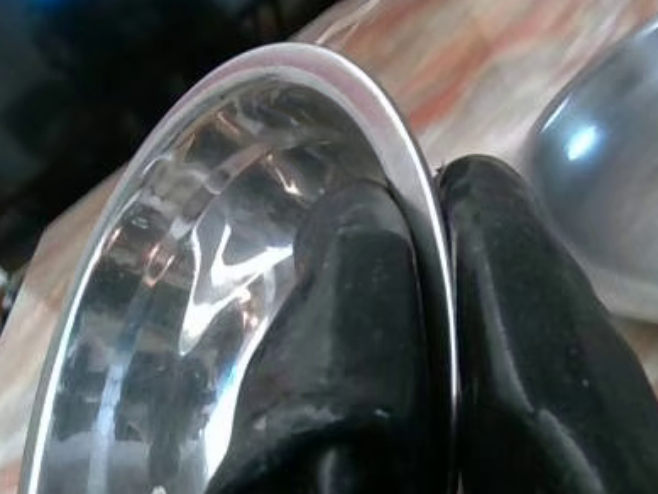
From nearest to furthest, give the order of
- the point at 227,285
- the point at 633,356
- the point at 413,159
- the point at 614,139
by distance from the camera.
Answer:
1. the point at 633,356
2. the point at 413,159
3. the point at 227,285
4. the point at 614,139

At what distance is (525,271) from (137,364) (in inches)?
5.79

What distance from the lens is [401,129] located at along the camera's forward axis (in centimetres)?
9.0

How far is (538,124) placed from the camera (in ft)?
0.881

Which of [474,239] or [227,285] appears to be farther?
[227,285]

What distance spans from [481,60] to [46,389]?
1.232 ft

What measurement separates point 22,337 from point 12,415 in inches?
5.85

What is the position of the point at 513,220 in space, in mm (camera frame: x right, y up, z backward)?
(20, 3, -75)

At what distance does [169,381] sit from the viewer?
18.9cm

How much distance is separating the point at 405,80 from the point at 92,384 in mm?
407

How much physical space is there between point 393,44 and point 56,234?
1.486ft

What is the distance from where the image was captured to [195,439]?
0.184m

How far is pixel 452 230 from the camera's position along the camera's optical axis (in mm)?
77

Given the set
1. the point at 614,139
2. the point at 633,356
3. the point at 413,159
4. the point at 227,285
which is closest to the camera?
the point at 633,356

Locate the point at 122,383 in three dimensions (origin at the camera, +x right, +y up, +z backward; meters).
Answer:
(-0.056, -0.037, -0.192)

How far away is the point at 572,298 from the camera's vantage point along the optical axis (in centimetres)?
6.5

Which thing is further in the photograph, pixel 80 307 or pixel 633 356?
pixel 80 307

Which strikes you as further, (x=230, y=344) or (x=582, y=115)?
(x=582, y=115)

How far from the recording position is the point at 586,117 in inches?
10.53

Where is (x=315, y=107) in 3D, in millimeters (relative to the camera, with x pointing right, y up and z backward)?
(-2, 25, -122)

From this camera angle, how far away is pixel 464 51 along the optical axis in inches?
19.98

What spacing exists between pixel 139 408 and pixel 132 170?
65 millimetres

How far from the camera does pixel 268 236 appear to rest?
0.560 feet
